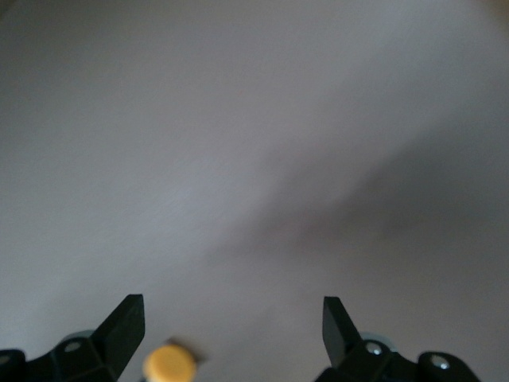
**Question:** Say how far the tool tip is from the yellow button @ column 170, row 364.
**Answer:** About 13.1 cm

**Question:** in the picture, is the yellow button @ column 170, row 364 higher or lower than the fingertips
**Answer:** Lower

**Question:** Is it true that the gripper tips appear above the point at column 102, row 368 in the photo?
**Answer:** Yes

